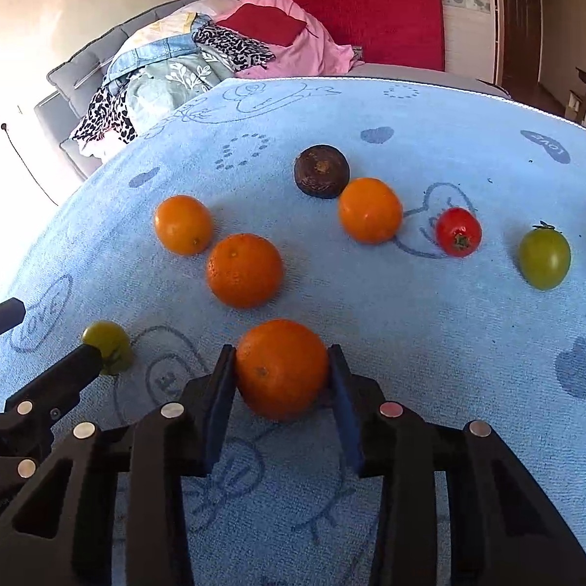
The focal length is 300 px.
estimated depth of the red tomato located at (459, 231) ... 14.1 cm.
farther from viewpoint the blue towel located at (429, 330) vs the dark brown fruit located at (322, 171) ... The dark brown fruit.
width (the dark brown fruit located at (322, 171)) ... 3.9 cm.
